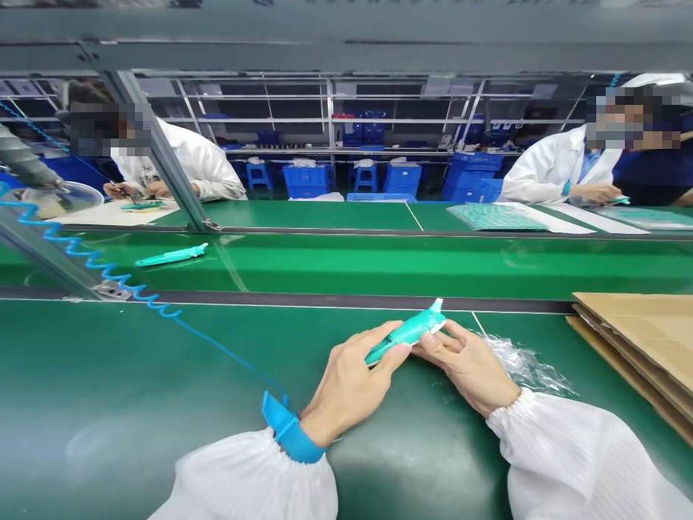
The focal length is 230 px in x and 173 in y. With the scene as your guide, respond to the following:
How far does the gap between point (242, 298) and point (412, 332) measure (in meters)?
0.32

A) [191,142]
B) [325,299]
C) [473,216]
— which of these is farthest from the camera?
[191,142]

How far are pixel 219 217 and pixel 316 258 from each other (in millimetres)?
598

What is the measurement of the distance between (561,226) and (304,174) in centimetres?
276.4

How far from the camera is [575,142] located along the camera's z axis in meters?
0.88

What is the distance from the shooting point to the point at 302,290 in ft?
5.37

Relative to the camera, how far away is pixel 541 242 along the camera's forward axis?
121.5cm

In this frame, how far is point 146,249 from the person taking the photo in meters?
0.99

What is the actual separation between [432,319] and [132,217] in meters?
1.04

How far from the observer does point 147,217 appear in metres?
0.82

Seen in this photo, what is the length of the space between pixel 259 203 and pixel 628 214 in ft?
4.94

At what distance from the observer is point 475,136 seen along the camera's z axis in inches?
138.22

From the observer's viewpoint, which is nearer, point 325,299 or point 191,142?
point 325,299

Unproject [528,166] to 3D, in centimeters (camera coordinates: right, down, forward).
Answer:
(76.4, -51.8, 92.9)

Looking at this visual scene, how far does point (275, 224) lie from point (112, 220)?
58.3 cm

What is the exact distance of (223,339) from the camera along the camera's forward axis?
388 millimetres

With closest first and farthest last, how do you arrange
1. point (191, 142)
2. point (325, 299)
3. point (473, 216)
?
point (325, 299) → point (473, 216) → point (191, 142)

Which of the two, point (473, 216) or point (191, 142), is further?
point (191, 142)

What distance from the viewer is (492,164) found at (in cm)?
246.7

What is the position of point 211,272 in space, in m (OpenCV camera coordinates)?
(-0.519, 0.064, 0.886)

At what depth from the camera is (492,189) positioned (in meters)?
1.78

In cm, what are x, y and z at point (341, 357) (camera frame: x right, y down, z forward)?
(-0.5, 13.8, 24.3)
